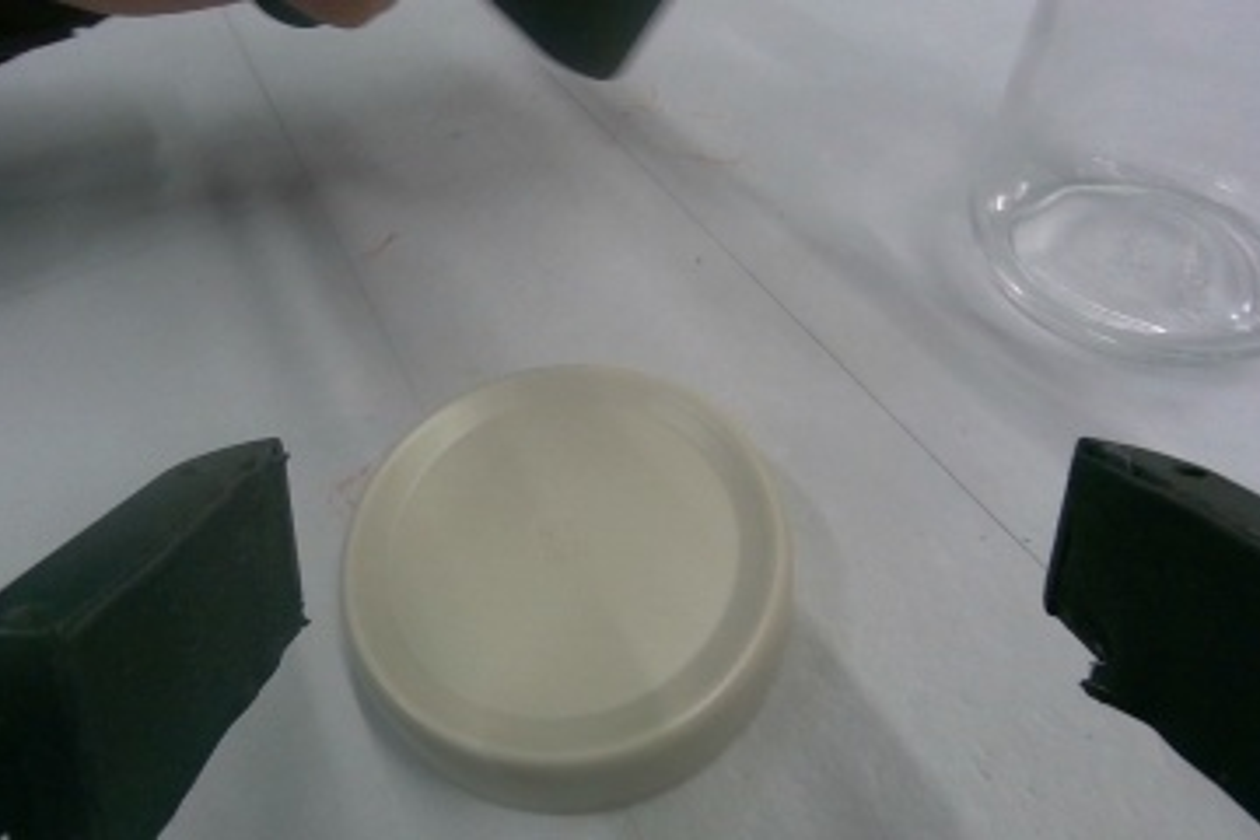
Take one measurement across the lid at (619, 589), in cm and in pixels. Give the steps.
True size ≈ 7.8 cm
Edge pixels: (344, 589), (789, 589)
Size in pixels = 789 − 344 = 445 px
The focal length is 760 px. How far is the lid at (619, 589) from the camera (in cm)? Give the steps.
Distance from the camera = focal length × true size / size in pixels = 760 × 7.8 / 445 = 13.3 cm
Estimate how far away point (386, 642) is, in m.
0.128
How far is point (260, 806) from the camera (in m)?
0.132
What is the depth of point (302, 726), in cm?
14.0
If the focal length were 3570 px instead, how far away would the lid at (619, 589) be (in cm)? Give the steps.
Distance from the camera = focal length × true size / size in pixels = 3570 × 7.8 / 445 = 62.6 cm
